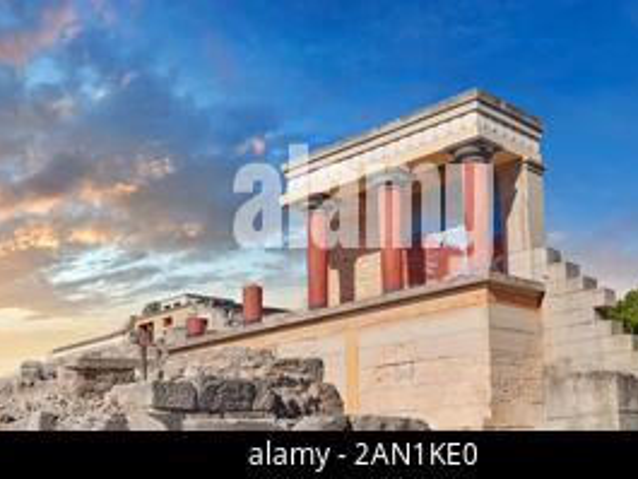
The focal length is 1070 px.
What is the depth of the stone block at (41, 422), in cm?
1247.3
